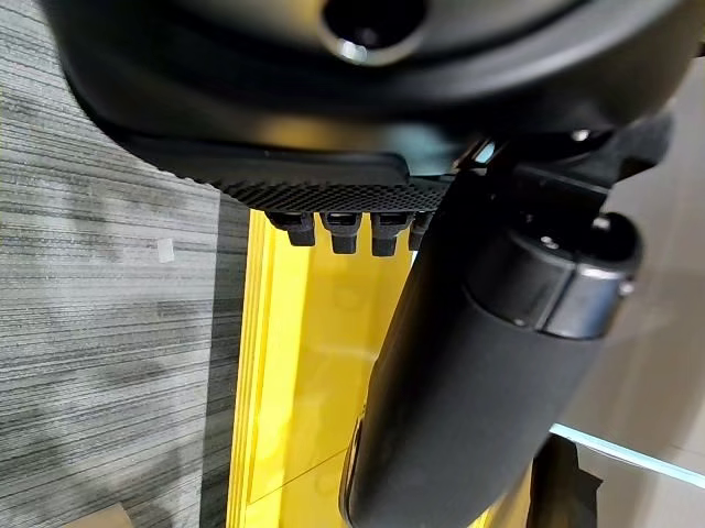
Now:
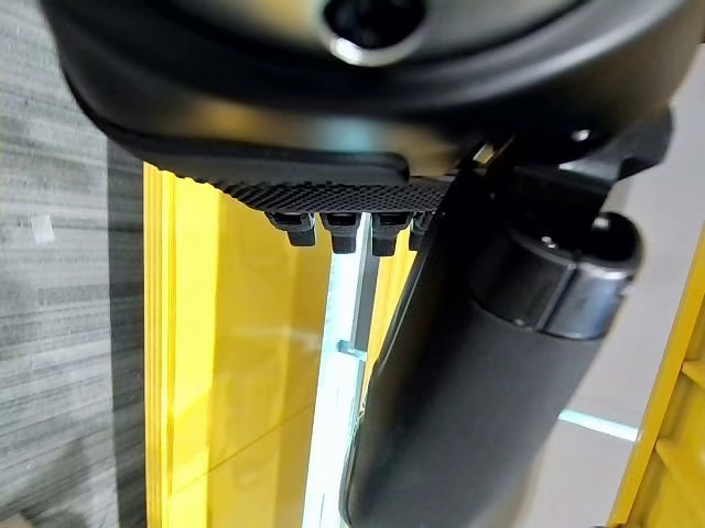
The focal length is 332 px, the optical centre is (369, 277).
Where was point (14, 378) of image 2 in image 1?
[132, 379]
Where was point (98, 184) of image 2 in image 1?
[211, 212]
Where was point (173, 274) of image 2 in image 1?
[268, 293]
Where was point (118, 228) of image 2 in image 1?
[224, 250]
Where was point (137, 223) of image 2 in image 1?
[240, 247]
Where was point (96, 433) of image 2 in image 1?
[190, 435]
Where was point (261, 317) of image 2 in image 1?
[340, 338]
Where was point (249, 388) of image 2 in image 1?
[325, 407]
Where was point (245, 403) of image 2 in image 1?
[320, 421]
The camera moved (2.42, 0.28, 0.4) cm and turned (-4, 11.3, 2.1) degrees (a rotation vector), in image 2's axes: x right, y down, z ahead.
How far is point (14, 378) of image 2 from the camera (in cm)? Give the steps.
Match in image 1: (132, 379)
Lens distortion: too large to triangulate
Estimated depth ≈ 49.3 cm
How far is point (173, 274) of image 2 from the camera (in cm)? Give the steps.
Match in image 1: (268, 293)
Lens distortion: small
Without the rotation = (268, 293) rotated by (4, -11.3, -2.1) degrees = (191, 275)
Parallax in x = 191 - 173 = 18 px
Pixels from centre = 191 - 369 = -178 px
Depth = (focal length · move right - pixels from centre · move ahead) / parallax = (332 · 2.42 - (-178) · 0.4) / 18 = (803.44 - (-71.2)) / 18 = 874.64 / 18 = 48.6 cm
